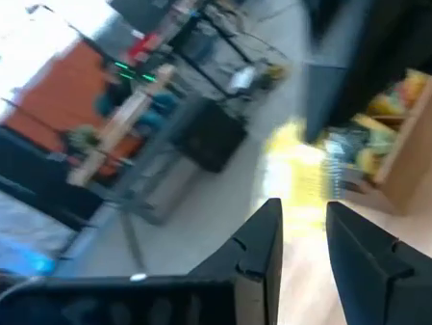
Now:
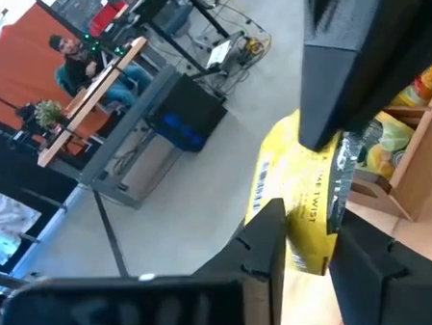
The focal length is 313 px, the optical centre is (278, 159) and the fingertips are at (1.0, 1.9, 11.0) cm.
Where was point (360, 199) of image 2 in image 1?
[355, 197]
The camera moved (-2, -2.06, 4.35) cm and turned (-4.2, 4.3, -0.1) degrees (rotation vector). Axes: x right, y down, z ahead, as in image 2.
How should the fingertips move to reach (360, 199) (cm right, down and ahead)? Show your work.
Match in image 1: (355, 197)
Lens distortion: small
Corrected for the turn = (355, 197) rotated by (4.2, -4.3, 0.1) degrees = (330, 174)
Disparity in x = 330 − 360 = -30 px
Pixels from centre = 330 − 278 = 52 px
Depth = (focal length × move right − pixels from centre × move ahead) ÷ disparity = (313 × (-2) − 52 × 4.35) ÷ (-30) = (-626 − 226.2) ÷ (-30) = -852.2 ÷ (-30) = 28.4 cm
Right of the camera = (x − centre x) × depth ÷ focal length = (360 − 278) × 28.4 ÷ 313 = 7.4 cm
Down from the camera = (y − centre y) × depth ÷ focal length = (199 − 159) × 28.4 ÷ 313 = 3.6 cm
Offset = (right, down, depth) − fingertips = (7.4, 3.6, 28.4) − (1.0, 1.9, 11.0) = (6.4, 1.7, 17.4) cm
Between the fingers? no
